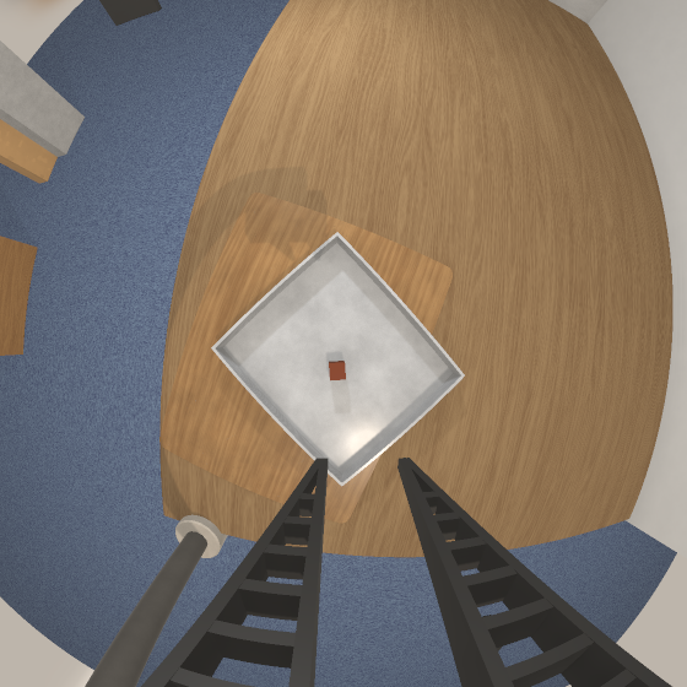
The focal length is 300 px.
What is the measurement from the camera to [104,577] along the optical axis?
3.681 ft

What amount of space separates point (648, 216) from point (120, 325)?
196.3 cm

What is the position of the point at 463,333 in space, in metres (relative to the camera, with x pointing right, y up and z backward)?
(0.186, 0.016, -0.446)

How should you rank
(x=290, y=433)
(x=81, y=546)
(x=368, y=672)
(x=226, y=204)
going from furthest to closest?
(x=368, y=672), (x=81, y=546), (x=226, y=204), (x=290, y=433)

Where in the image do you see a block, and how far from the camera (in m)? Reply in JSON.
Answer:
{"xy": [337, 371], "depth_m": 0.405}

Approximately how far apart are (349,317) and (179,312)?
0.268 metres

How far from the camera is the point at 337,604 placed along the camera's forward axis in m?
1.173

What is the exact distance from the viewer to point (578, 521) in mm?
465

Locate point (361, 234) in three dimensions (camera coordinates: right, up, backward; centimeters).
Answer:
(2.7, 16.4, -43.6)

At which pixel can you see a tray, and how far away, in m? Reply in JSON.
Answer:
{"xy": [352, 331], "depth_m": 0.435}

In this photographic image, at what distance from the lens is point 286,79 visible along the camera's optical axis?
42.7 cm

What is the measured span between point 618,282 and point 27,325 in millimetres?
2550

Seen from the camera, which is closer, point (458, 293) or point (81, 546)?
point (458, 293)

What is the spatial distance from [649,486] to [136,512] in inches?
81.47

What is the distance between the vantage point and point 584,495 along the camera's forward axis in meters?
0.464

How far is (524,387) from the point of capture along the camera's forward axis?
1.482 ft

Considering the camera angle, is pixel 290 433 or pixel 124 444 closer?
pixel 290 433

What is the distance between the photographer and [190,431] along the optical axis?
0.432 m

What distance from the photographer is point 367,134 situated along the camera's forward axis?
435 mm
